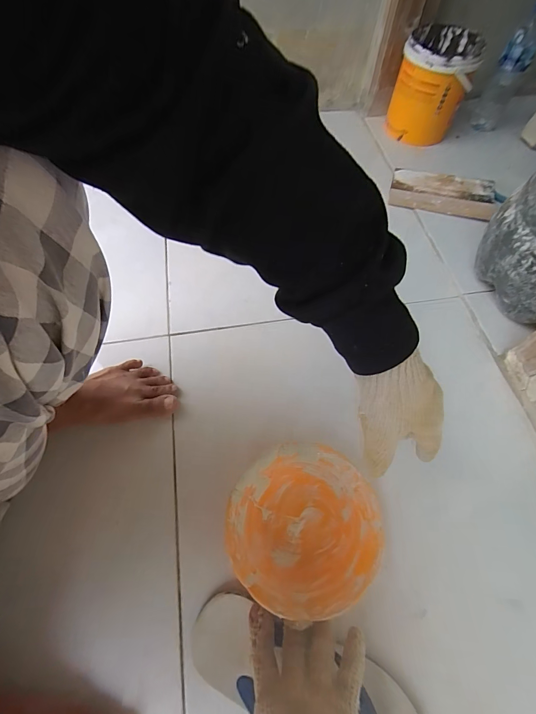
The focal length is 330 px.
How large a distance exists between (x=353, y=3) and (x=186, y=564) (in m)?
0.976

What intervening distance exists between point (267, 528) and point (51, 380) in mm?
305

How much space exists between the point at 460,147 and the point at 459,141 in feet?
0.079

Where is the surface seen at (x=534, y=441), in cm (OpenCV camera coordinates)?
(39.0, 12.4, 48.4)

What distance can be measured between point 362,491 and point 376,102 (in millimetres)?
875

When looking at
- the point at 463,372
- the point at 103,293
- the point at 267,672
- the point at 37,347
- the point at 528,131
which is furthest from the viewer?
the point at 528,131

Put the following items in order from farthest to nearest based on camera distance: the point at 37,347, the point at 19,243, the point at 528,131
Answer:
the point at 528,131
the point at 37,347
the point at 19,243

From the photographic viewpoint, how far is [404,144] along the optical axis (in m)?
0.747

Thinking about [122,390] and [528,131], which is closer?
[122,390]

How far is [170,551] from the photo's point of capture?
601 mm

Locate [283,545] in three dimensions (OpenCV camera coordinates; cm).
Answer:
(1.8, 22.4, 39.4)

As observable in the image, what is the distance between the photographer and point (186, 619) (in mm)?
370

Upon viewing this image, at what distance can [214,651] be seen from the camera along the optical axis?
34.2 cm

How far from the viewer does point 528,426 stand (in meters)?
0.493

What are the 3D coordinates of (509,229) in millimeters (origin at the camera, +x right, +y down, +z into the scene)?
(341, -180, 468)

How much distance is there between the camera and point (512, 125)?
787 millimetres

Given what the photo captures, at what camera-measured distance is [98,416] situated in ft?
1.432

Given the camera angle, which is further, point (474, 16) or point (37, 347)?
point (474, 16)

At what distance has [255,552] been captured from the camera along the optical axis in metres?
0.365

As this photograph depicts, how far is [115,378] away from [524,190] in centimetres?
62.2

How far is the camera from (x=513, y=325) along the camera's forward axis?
52.8 cm

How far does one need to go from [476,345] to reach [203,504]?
48.9cm

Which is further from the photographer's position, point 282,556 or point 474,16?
point 474,16
